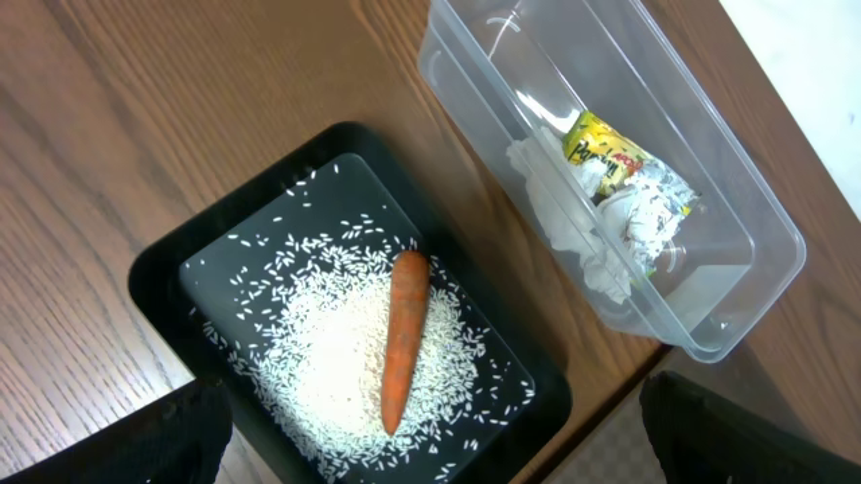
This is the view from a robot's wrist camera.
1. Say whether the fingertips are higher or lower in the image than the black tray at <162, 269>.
lower
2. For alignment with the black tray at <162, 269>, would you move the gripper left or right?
left
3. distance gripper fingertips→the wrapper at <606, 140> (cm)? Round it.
approx. 32 cm
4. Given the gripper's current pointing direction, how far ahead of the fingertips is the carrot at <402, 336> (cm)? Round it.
approx. 18 cm
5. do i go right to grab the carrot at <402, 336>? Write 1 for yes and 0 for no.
0
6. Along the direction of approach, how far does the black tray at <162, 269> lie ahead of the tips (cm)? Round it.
approx. 19 cm
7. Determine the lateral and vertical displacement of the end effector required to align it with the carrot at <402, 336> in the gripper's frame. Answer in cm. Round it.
left by 2 cm and down by 12 cm
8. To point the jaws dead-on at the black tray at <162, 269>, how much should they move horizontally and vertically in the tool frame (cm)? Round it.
left by 18 cm and down by 7 cm
